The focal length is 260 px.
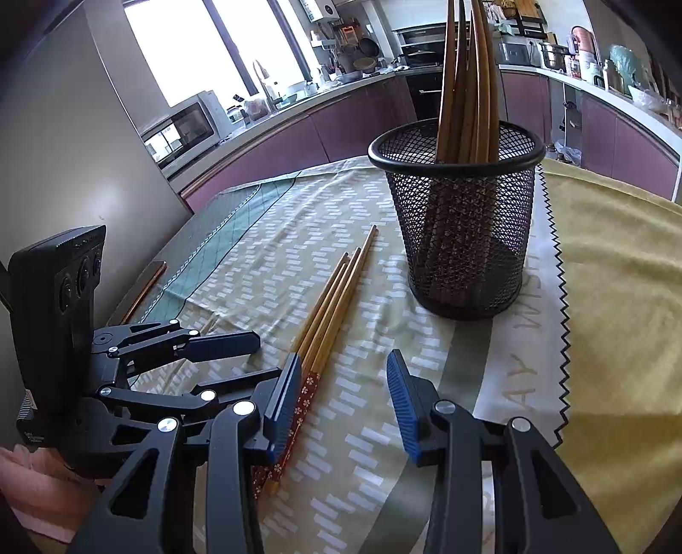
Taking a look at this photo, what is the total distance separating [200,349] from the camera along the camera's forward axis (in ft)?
0.517

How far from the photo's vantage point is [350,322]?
17.2cm

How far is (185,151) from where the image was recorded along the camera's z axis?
2.436 feet

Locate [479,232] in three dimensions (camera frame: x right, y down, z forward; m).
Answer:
(0.059, -0.027, 0.099)

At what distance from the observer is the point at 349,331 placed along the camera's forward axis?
16.7 cm

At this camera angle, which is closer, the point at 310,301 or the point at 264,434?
the point at 264,434

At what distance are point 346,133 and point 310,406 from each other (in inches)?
57.75

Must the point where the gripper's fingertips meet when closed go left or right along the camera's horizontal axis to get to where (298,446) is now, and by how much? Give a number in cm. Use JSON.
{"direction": "left", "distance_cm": 2.5}

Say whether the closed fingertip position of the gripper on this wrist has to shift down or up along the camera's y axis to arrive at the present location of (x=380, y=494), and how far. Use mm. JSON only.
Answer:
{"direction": "down", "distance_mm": 58}

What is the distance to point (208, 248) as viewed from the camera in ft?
1.107

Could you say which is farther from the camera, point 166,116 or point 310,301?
point 166,116

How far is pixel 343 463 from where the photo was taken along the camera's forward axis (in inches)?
4.47

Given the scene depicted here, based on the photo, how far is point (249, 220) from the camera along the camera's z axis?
34.1cm

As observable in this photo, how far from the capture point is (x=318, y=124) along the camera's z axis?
3.442 ft

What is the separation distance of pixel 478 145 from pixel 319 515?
0.208m

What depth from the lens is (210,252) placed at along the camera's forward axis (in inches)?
12.70

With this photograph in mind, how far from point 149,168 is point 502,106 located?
7.607ft

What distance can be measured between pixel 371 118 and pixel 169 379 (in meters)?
1.813

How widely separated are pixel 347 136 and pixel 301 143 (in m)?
0.410

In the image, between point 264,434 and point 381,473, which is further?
point 381,473

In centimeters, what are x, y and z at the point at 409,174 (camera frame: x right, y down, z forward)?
(2.6, -4.6, 9.0)

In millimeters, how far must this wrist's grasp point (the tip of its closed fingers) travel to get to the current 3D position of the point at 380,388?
25

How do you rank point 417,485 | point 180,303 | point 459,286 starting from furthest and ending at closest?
point 180,303
point 459,286
point 417,485

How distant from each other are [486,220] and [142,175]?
689 millimetres

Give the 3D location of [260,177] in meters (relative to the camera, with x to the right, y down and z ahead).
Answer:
(-0.297, -0.424, 0.849)

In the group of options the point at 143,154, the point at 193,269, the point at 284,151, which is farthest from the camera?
the point at 284,151

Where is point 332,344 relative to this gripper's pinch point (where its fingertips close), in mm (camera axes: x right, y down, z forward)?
(-7, -5, 36)
